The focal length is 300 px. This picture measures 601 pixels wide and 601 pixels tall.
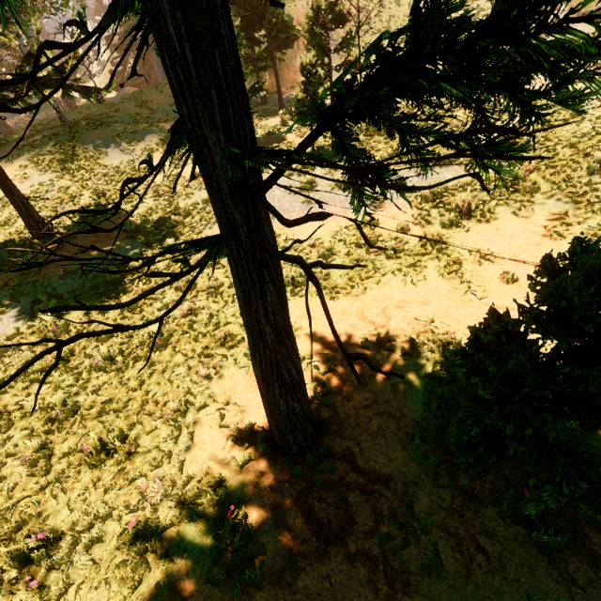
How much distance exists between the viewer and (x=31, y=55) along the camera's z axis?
8.62 m

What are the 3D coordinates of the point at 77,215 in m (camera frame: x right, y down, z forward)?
(-9.85, -3.75, 13.27)

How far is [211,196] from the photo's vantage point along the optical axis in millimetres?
2332

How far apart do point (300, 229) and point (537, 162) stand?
821 cm

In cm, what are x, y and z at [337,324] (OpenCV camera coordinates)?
(91, 59, 738)

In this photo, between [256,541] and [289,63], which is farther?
[289,63]

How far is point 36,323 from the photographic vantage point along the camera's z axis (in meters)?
8.12

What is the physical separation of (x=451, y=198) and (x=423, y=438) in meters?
8.18

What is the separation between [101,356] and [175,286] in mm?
2747

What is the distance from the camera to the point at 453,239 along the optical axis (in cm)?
912

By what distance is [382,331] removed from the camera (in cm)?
695

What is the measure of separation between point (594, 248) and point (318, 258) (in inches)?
290

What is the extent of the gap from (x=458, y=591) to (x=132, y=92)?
34175mm

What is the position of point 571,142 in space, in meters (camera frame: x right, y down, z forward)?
(8.84, -5.16, 9.80)

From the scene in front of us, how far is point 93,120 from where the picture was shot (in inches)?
775

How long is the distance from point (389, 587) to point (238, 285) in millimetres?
3998

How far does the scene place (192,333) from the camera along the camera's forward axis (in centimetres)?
749

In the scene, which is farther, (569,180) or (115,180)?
(115,180)

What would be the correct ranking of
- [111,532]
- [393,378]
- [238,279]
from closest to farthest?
[238,279]
[111,532]
[393,378]

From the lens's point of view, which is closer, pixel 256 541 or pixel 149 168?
pixel 149 168

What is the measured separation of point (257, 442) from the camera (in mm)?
5094

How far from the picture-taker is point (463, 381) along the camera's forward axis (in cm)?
556

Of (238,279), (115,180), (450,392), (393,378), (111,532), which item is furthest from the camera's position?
(115,180)
